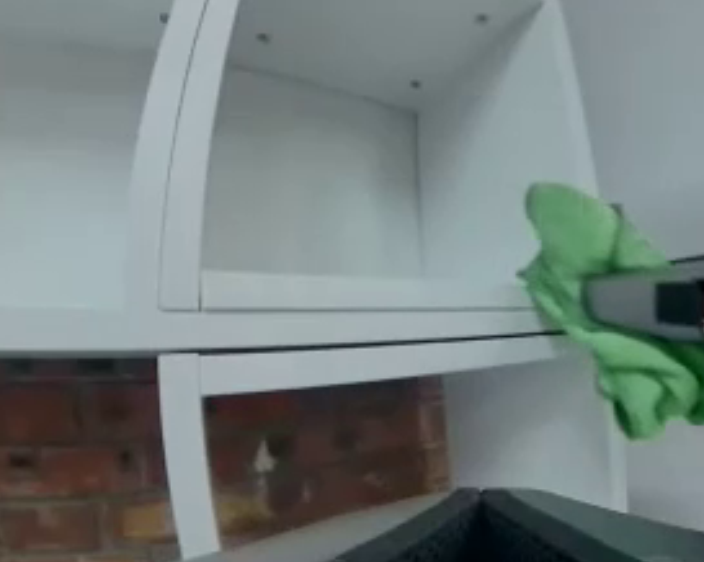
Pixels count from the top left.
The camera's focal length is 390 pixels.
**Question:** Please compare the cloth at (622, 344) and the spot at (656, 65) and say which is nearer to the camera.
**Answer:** That's the cloth at (622, 344).

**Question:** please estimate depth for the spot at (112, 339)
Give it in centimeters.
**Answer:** The depth is 14.6 cm.

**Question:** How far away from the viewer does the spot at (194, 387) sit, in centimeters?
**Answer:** Estimated at 15.3 cm.

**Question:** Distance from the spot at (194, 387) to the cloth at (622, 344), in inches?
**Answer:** ~7.5 in

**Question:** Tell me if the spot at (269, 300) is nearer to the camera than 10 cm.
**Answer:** No

